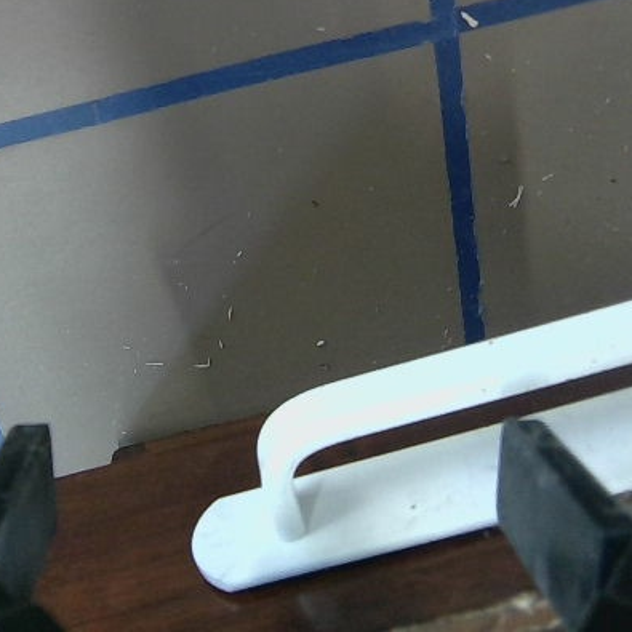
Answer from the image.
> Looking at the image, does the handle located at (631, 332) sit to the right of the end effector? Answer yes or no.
Yes.
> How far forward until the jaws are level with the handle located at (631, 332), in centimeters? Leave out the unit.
2.4
